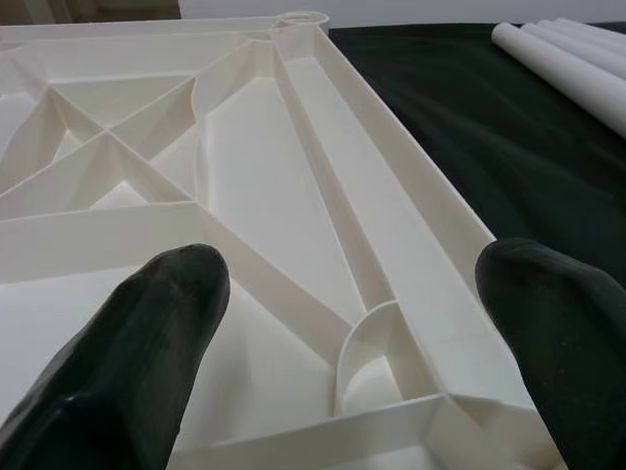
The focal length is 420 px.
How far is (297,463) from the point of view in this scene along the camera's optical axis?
0.373ft

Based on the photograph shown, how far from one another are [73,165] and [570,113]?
0.373 meters

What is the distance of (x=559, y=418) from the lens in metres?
0.071

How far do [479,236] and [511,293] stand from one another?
92mm

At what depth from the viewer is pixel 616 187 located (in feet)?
0.829

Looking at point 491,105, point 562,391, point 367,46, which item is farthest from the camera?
point 367,46

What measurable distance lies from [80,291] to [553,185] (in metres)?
0.265

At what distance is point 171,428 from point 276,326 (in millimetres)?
90

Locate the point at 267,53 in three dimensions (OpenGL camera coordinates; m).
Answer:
(-0.042, 0.168, -0.384)

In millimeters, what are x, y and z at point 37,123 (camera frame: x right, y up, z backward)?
(-175, 71, -266)

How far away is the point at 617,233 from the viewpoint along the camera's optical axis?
21.5cm

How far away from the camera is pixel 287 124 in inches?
11.93

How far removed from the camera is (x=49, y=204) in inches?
8.24

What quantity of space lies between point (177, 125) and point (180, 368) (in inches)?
9.45

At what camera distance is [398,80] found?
396 mm

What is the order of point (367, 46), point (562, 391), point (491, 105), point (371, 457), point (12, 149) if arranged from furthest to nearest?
point (367, 46) → point (491, 105) → point (12, 149) → point (371, 457) → point (562, 391)

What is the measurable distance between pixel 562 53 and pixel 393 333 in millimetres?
408

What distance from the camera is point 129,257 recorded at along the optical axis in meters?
0.190

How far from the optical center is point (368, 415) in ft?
0.367

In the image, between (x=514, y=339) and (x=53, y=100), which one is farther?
(x=53, y=100)

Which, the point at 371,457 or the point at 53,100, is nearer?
the point at 371,457

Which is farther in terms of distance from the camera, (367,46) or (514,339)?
(367,46)

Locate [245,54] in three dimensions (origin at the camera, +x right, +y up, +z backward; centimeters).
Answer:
(-6.0, 16.2, -37.3)
